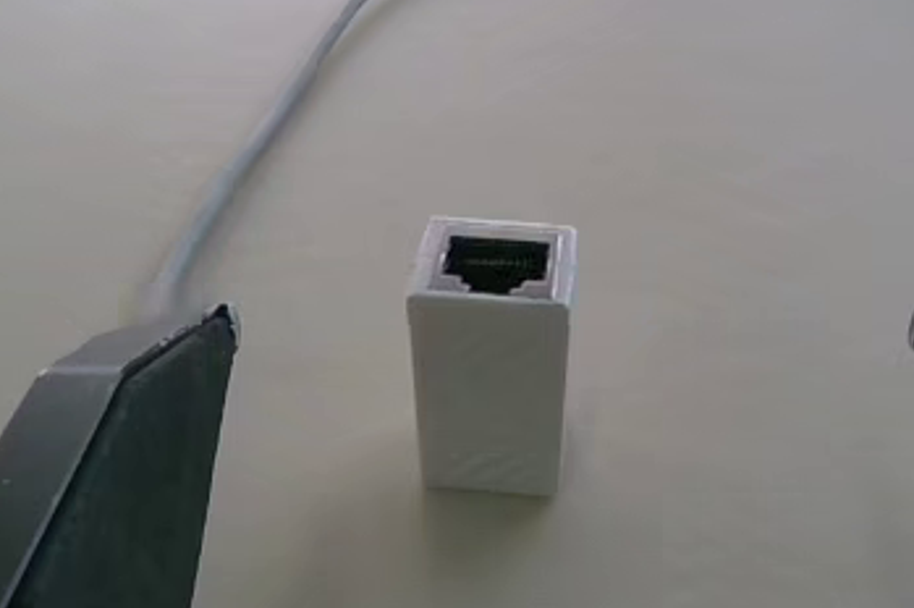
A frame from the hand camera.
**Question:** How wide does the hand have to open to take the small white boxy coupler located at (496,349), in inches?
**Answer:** 0.8 in.

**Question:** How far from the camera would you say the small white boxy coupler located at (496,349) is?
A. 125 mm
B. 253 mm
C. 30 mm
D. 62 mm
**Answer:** A. 125 mm

